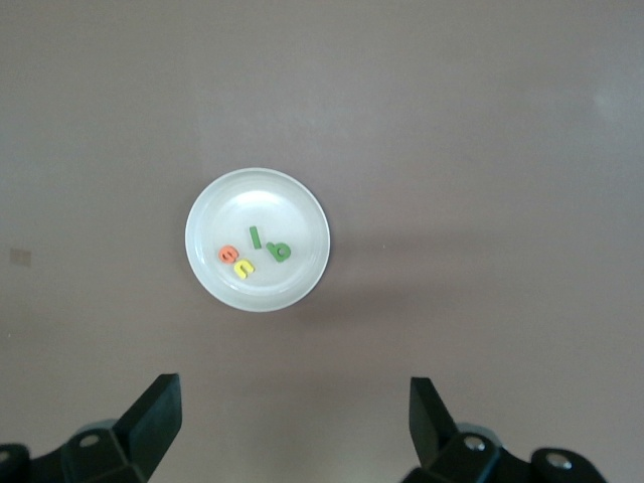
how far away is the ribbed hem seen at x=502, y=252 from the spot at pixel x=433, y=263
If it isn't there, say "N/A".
N/A
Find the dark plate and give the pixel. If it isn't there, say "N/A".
N/A
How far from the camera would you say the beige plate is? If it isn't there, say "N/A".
roughly 21.6 inches
